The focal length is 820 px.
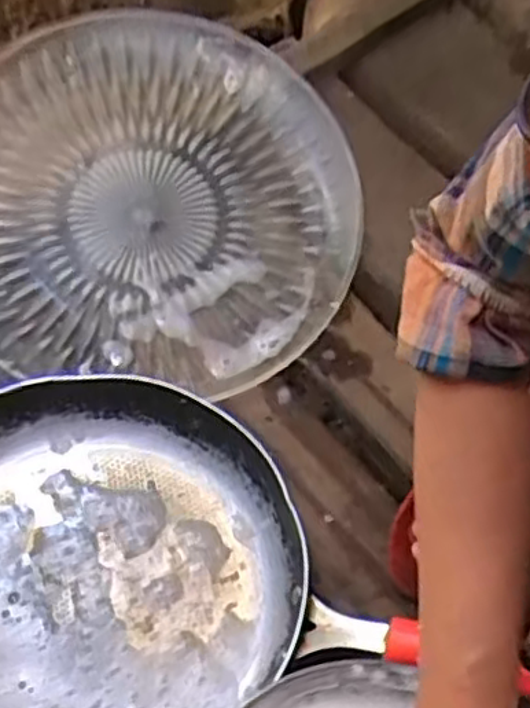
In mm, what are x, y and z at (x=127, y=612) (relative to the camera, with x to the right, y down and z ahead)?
(-95, 178, 542)

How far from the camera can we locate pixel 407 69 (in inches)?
31.52

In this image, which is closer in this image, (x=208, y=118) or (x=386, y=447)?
(x=386, y=447)

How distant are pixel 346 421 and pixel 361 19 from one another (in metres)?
0.377

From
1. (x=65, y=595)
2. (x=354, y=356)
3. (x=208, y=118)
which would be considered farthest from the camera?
(x=208, y=118)

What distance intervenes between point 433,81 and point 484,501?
0.526 m

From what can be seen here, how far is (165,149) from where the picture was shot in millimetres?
722

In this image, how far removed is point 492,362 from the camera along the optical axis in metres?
0.350

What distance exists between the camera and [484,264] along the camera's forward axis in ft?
1.125

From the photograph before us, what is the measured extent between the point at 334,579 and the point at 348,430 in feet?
0.406

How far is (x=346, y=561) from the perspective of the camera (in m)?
0.570

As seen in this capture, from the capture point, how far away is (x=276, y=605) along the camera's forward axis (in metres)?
0.537

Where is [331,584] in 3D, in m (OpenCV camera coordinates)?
(0.048, 0.163, 0.563)

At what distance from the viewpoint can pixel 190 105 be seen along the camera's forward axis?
74.3 cm

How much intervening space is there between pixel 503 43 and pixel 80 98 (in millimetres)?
372

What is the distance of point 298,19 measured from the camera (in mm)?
1406

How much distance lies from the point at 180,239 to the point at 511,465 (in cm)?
39.9

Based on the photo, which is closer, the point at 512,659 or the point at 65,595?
the point at 512,659

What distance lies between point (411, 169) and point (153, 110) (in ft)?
0.719

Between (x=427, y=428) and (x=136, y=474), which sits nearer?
(x=427, y=428)

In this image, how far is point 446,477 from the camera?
1.190 feet

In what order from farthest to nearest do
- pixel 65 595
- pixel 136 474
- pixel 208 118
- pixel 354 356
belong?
pixel 208 118
pixel 354 356
pixel 136 474
pixel 65 595

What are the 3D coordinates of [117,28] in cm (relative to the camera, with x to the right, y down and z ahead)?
(-12.1, -25.2, 74.3)
